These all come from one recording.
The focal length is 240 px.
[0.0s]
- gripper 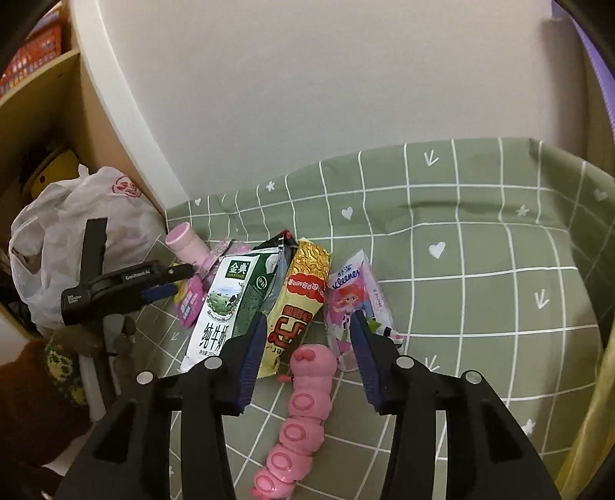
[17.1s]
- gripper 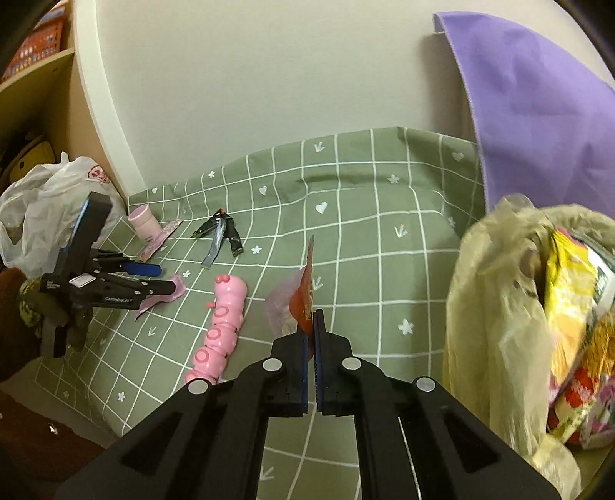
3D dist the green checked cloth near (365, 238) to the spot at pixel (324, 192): 9.1 cm
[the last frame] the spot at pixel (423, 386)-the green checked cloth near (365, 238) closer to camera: the spot at pixel (423, 386)
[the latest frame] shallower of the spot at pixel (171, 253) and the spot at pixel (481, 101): the spot at pixel (481, 101)
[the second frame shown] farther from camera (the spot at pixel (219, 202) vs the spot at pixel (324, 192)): the spot at pixel (219, 202)
